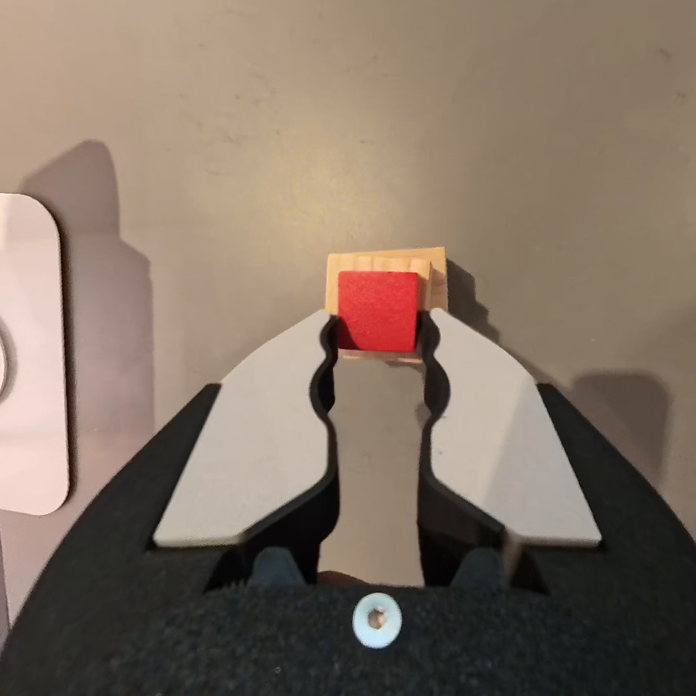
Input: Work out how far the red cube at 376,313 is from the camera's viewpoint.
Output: 126 millimeters
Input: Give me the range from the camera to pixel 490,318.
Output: 221 millimeters
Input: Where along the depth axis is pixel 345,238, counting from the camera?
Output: 236 millimeters
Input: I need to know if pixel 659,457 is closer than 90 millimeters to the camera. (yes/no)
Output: No
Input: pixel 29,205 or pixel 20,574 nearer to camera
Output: Pixel 29,205
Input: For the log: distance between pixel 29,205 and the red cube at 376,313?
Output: 279 millimeters
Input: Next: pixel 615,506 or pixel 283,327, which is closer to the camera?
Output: Pixel 615,506
